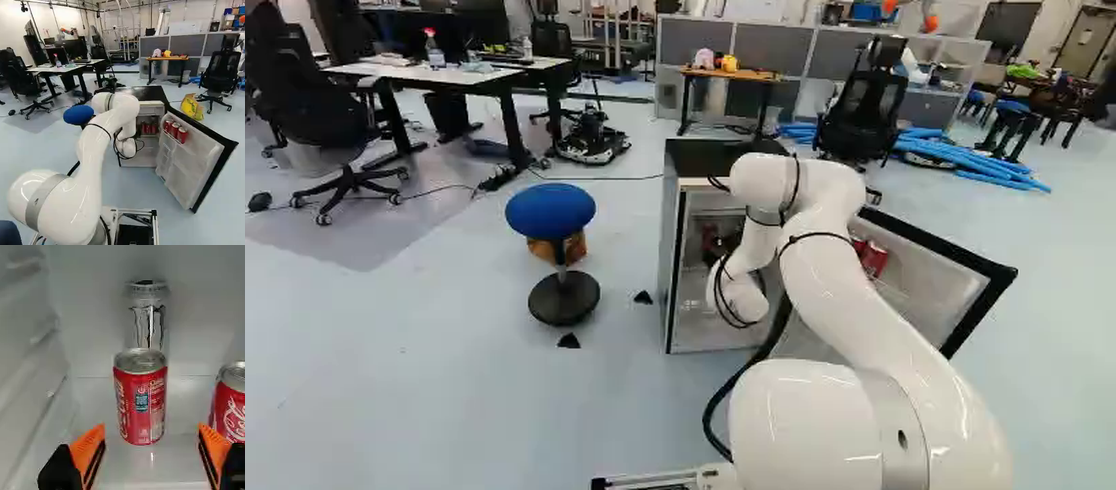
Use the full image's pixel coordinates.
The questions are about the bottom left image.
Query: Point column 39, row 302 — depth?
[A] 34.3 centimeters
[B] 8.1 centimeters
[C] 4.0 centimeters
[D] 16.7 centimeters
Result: A
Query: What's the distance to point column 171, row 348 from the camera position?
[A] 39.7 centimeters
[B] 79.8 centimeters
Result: A
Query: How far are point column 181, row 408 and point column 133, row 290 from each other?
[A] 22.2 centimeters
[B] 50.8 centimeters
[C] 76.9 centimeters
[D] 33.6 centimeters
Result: A
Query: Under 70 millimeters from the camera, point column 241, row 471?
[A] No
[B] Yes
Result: A
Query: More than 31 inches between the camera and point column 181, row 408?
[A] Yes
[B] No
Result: B
